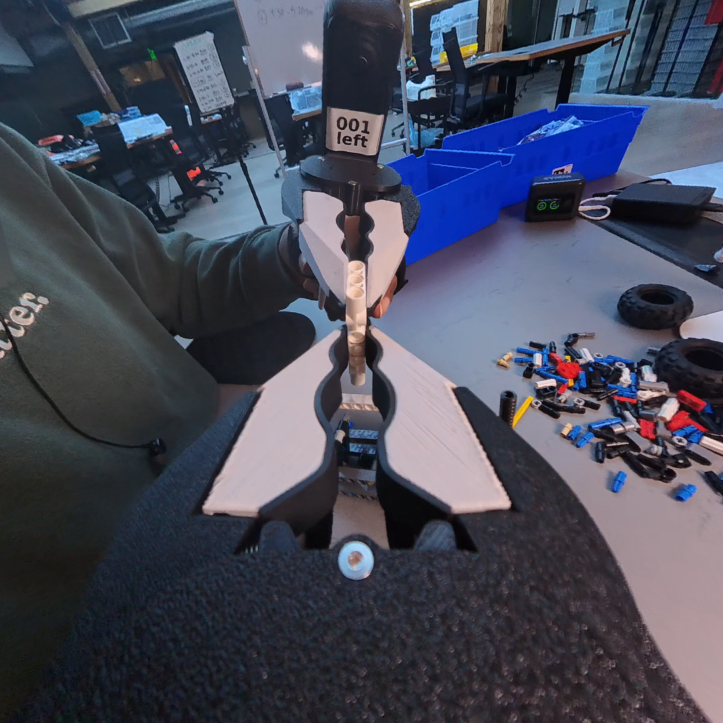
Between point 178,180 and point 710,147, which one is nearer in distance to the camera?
point 710,147

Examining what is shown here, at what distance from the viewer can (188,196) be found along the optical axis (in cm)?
423.9

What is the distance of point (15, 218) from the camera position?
220 millimetres

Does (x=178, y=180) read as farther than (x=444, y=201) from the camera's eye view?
Yes

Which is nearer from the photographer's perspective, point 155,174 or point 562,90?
point 562,90

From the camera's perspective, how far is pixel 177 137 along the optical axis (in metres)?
3.828

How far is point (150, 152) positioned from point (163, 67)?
2.718m

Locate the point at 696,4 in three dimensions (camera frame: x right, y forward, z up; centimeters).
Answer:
(350.8, 326.1, 373.3)

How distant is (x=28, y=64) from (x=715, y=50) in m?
8.669

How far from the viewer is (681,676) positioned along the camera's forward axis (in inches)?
6.04

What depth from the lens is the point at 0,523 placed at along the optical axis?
0.495ft

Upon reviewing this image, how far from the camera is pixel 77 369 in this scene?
209 mm

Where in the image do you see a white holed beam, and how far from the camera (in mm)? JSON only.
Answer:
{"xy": [356, 295], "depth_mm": 125}

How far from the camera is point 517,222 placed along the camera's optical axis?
54.0 cm

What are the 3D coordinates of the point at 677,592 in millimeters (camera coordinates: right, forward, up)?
(178, 175, -129)

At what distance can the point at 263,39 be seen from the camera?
1.803 meters

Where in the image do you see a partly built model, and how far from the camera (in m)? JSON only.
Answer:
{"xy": [358, 443], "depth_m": 0.264}

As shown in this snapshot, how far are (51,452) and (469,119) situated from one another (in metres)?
3.843

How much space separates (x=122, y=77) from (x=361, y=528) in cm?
769.6
